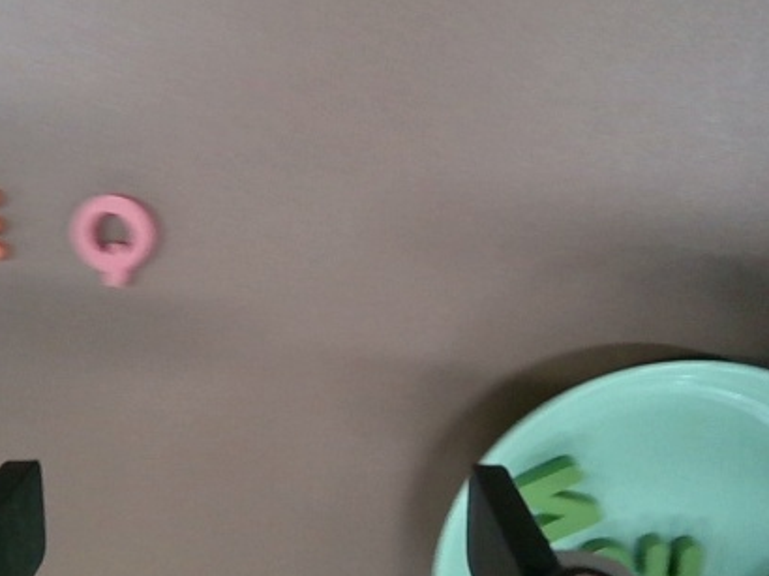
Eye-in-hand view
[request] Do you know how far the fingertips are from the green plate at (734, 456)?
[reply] 246 mm
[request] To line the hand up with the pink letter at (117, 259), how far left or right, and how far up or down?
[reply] Left by 67 mm, up by 37 mm
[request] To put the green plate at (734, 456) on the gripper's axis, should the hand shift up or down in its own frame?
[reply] Down
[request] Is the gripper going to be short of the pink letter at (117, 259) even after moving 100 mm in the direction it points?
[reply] Yes
